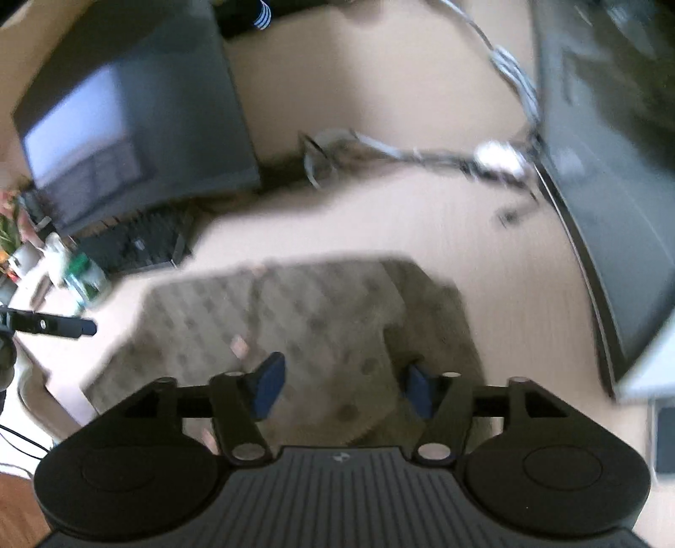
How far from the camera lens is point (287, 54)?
0.412 meters

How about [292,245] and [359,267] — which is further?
[292,245]

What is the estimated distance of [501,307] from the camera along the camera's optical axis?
24.1cm

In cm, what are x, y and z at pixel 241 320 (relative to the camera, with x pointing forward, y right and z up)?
(26.6, -9.3, -3.4)

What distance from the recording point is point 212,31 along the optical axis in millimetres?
241

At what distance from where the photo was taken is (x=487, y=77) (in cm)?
36.4

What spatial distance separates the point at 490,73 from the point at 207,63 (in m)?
0.388

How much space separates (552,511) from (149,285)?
1.534 ft

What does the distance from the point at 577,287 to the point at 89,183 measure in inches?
29.56

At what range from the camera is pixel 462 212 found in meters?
0.342

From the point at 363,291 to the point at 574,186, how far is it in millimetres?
280

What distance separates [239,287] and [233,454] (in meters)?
0.254

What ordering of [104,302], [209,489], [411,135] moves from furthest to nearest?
[411,135]
[104,302]
[209,489]

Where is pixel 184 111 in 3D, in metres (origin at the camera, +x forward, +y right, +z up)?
(0.318, -0.207, 0.217)

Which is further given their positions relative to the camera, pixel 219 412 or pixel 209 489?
pixel 219 412

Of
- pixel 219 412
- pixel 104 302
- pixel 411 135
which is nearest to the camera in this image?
pixel 219 412

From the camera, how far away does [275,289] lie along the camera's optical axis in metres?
0.289

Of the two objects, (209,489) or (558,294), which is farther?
(558,294)

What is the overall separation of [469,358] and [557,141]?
1.075 ft

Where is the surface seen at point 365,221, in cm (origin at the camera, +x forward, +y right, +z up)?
(36.9, 2.1, 7.1)

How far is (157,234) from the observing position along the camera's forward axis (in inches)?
16.64

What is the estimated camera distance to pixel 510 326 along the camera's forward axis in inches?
8.90

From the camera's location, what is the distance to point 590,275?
0.236 meters
